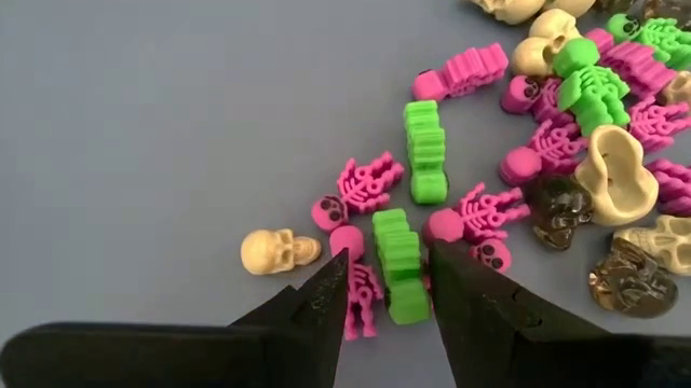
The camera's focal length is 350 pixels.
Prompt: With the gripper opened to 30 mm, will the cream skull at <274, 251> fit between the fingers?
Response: yep

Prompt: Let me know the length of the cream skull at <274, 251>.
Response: 25 mm

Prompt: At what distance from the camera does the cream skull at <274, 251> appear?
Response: 108 mm

